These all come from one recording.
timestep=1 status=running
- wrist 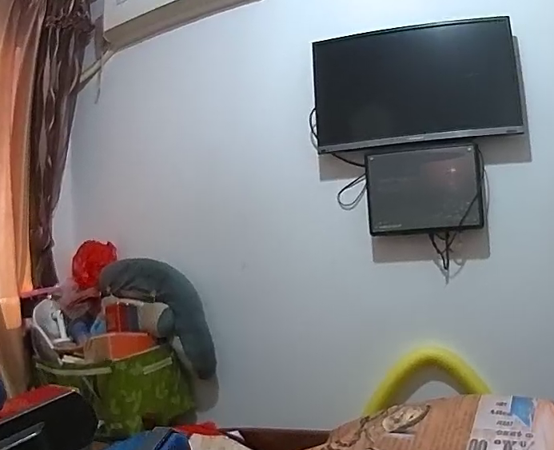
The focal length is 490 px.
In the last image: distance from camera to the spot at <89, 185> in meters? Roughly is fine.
2.4
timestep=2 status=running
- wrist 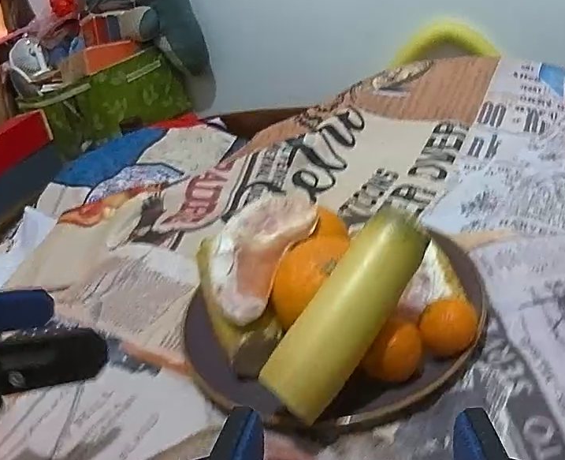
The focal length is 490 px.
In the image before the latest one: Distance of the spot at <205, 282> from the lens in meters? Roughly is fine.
2.0
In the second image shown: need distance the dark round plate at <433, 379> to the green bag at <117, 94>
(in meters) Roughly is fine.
1.6
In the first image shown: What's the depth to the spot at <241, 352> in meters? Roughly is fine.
2.0
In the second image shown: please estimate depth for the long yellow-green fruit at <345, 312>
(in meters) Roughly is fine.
0.2
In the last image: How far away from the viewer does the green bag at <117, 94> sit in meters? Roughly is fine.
1.6
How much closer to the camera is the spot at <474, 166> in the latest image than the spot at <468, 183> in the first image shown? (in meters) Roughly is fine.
1.1
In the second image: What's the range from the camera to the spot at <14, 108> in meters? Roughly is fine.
1.8
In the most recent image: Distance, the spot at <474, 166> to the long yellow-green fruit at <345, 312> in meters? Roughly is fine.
0.3
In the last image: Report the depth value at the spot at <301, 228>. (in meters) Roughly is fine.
0.3
